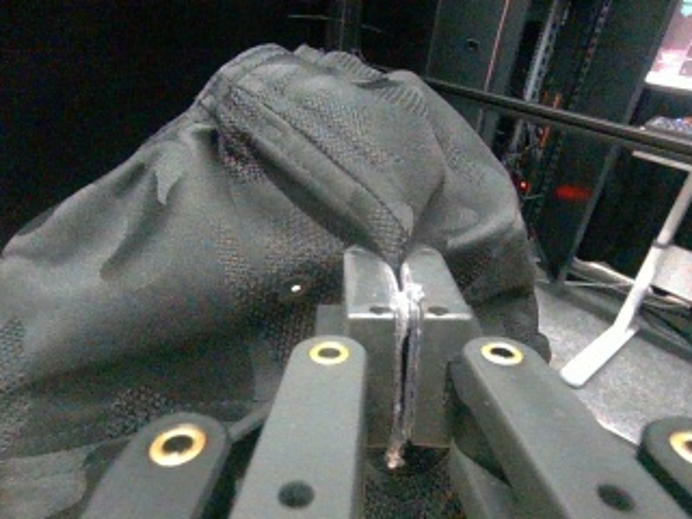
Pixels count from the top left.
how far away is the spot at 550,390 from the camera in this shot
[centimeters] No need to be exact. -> About 6 cm.
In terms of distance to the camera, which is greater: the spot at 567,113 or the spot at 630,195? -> The spot at 630,195, it's more distant.
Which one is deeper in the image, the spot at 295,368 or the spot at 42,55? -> The more distant is the spot at 42,55.
